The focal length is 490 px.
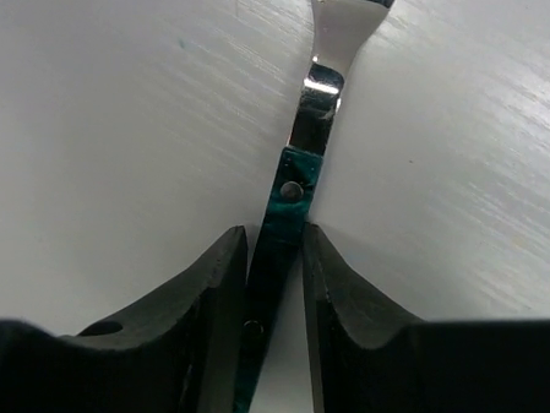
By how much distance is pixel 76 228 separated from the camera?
0.520 ft

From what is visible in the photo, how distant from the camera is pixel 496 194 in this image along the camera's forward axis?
0.446 feet

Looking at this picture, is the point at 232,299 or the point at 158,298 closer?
the point at 158,298

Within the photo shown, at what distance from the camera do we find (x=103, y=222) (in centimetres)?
15.7

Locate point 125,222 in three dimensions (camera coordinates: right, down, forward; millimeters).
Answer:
(-47, 5, 155)

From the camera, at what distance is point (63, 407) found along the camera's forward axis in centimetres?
4.4

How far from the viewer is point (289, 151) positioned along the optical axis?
0.445ft

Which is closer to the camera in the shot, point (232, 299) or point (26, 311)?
point (232, 299)

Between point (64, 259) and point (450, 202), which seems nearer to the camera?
point (450, 202)

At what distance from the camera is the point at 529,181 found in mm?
134

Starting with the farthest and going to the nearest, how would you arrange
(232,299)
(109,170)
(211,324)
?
(109,170)
(232,299)
(211,324)

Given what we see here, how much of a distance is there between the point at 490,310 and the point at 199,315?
3.86 inches

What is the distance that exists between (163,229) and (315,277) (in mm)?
66

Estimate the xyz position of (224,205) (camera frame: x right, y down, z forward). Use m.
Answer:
(-0.015, -0.001, 0.149)

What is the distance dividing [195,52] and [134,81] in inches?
0.83

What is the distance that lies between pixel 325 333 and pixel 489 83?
85mm

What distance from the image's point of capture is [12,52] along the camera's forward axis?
0.483 ft

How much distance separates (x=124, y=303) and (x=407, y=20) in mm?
124

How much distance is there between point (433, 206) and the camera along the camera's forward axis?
0.457ft

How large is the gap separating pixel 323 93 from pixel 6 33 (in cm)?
9.9

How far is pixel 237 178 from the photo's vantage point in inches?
5.75

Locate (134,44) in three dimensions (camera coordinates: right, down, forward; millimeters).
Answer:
(-41, -48, 141)

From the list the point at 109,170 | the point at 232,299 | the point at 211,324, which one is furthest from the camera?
the point at 109,170
